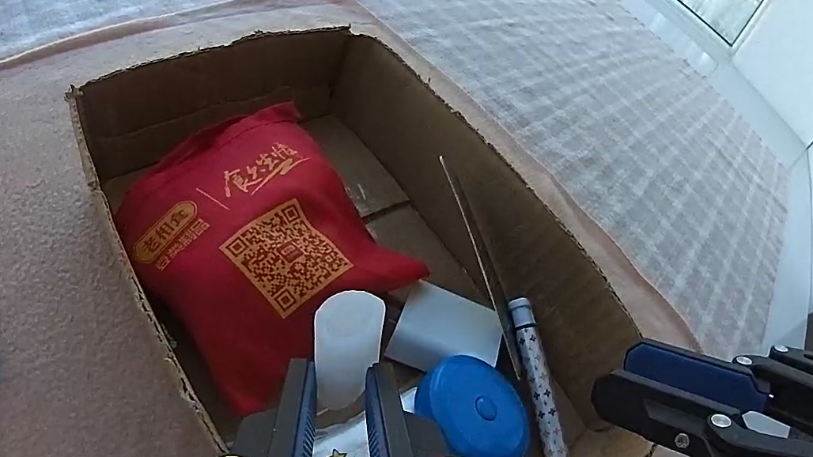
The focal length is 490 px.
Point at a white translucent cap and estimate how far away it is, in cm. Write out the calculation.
Pixel: (348, 340)
Edges: (346, 407), (350, 291)
Span in pixels = √((350 − 346)² + (407 − 291)²) = 116 px
Real span ≈ 3.0 cm
Depth = focal length × real span ÷ span in pixels = 490 × 3.0 ÷ 116 = 12.7 cm
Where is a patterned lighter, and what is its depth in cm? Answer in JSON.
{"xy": [536, 387], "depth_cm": 19.8}
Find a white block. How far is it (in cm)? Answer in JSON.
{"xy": [445, 332], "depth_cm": 20.0}
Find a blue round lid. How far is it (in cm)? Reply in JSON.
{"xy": [470, 411], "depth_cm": 16.8}
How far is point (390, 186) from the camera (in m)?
0.277
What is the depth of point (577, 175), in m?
0.353
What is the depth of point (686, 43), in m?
0.796
